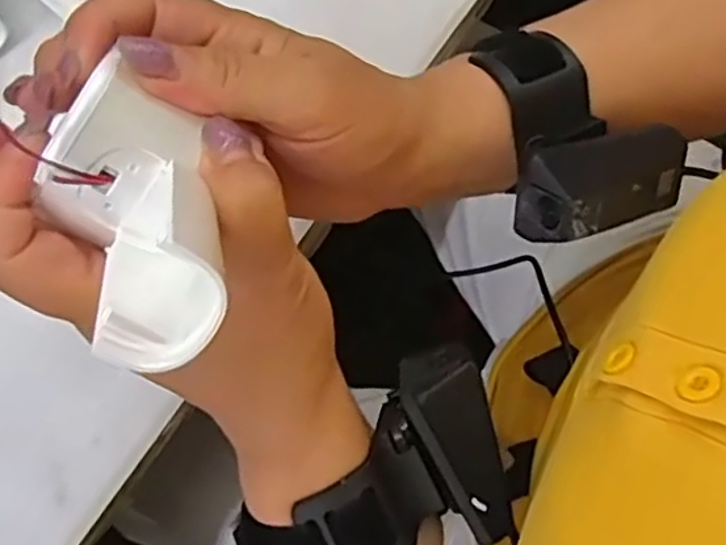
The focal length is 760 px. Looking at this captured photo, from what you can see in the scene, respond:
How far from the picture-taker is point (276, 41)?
0.245 m

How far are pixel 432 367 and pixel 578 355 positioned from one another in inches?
4.63

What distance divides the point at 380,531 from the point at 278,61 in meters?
0.158

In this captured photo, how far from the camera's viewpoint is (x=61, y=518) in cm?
34.6

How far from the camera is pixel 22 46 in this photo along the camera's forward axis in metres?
0.375

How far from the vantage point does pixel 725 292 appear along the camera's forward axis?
9.64 inches

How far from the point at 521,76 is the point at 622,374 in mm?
111

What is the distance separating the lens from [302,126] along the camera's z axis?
9.17 inches

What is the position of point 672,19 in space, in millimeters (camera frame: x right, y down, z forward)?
(127, -104, 305)

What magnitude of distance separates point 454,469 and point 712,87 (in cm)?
18.5

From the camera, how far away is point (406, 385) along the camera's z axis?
285mm

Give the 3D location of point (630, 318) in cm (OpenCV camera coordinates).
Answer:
(9.3, 1.5, 27.1)

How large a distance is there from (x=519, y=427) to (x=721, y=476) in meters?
0.202

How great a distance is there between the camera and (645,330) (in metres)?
0.262

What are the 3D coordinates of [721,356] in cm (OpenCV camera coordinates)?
(10.8, 2.5, 23.6)

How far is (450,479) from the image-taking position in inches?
11.18

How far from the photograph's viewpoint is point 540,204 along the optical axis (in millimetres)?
265

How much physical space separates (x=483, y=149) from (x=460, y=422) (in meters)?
0.101
